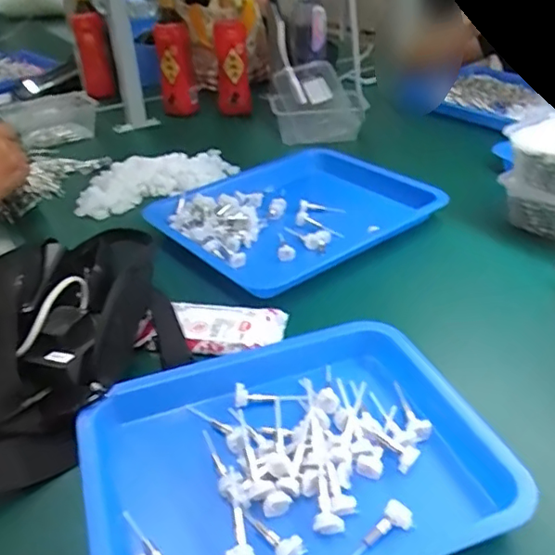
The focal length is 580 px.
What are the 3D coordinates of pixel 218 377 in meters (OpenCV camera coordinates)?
(-0.050, 0.085, 0.493)

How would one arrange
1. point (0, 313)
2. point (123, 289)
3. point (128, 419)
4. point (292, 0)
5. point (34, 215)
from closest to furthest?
point (128, 419) < point (123, 289) < point (0, 313) < point (34, 215) < point (292, 0)

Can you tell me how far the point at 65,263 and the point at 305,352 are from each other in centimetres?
29.8

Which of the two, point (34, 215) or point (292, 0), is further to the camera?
point (292, 0)

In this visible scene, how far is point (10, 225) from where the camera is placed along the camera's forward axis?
2.510ft

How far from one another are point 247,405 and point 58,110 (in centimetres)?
86.3

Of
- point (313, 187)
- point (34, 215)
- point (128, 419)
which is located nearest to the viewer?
point (128, 419)

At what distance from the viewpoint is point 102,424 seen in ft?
1.475

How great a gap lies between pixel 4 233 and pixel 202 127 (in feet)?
1.734

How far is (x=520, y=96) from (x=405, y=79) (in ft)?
1.677

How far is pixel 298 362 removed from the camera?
512mm

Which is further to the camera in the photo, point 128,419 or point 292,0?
point 292,0

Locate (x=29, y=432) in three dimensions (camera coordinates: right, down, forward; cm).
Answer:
(-19.4, 12.2, 45.0)

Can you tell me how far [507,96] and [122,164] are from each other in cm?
78.7

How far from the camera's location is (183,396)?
1.593ft

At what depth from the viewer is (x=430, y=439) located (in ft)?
1.473

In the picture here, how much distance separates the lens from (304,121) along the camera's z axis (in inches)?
41.65

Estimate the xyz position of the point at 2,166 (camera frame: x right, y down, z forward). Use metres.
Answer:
(-0.323, -0.130, 0.675)

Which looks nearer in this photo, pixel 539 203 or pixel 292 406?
pixel 292 406

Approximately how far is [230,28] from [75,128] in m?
0.365

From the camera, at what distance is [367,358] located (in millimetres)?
518

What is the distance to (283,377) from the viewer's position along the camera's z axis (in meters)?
0.512

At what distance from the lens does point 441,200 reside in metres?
0.753
